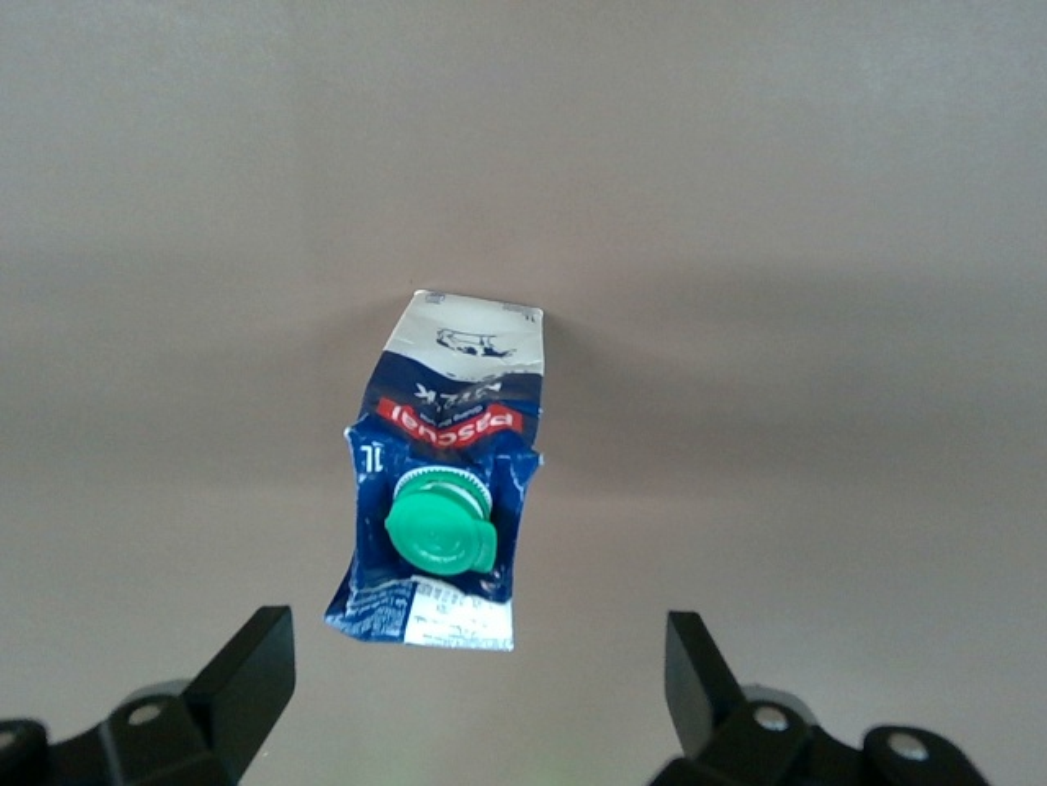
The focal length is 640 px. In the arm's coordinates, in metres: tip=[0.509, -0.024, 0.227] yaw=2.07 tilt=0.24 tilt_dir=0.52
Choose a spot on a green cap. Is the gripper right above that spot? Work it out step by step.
Green cap: at (437, 524)
Spot straight below the gripper: (490, 558)
Error right in the picture ≈ -0.016 m
Error up in the picture ≈ 0.011 m
Picture right, in the arm's axes = (cos(yaw), sin(yaw)) = (cos(2.07), sin(2.07)) = (-0.479, 0.878)
Picture up, in the arm's axes = (-sin(yaw), cos(yaw)) = (-0.878, -0.479)
Move = error right × picture right + error up × picture up = -0.016 × (-0.479, 0.878) + 0.011 × (-0.878, -0.479) = (-0.002, -0.019) m
Goal = tip + move = (0.509, -0.024) + (-0.002, -0.019) = (0.507, -0.043) m
Distance to move = √((-0.002)² + (-0.019)²) = 0.019 m
Lined up (within 0.02 m)? 0.019 < 0.02, so yes
